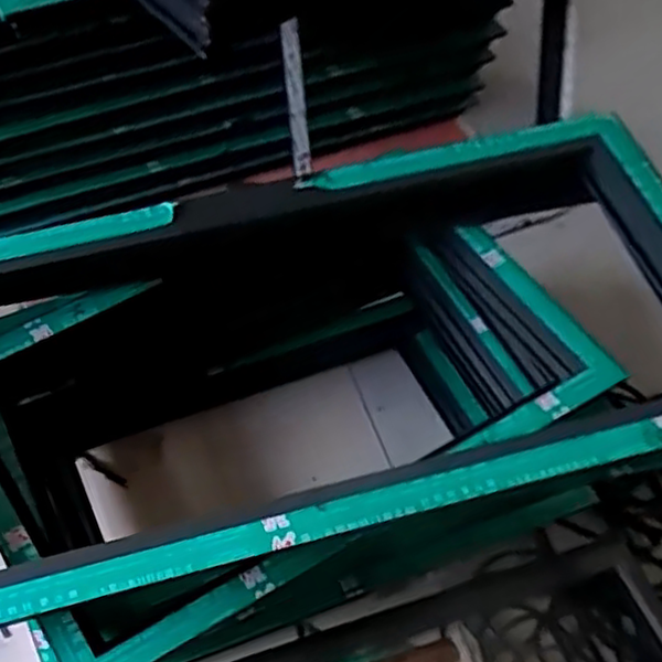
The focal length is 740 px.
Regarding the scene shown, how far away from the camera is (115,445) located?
1.555 m

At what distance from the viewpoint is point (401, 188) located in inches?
51.44

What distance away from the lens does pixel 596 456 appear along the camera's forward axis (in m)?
1.066

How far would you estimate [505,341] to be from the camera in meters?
1.478

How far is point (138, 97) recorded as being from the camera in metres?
1.762

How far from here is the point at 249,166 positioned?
2056 mm

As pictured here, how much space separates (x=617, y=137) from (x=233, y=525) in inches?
37.10

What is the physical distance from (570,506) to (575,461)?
1.597 ft

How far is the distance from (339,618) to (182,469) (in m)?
0.453

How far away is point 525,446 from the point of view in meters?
1.056

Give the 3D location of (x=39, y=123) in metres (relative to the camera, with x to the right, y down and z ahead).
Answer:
(-0.653, -0.458, 1.656)

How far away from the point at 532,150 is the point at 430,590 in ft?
2.743

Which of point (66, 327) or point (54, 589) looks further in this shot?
point (66, 327)

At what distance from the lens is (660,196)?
4.518 feet

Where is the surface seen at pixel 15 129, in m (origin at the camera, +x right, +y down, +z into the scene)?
(-0.701, -0.444, 1.636)

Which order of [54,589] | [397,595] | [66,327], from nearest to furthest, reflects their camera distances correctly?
[54,589] < [66,327] < [397,595]

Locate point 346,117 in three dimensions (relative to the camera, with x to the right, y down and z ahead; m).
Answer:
(0.015, -0.534, 2.130)

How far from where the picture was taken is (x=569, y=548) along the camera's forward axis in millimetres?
1597

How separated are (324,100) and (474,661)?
1.381 metres

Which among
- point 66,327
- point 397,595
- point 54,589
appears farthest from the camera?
point 397,595

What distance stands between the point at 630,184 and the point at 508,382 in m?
0.374
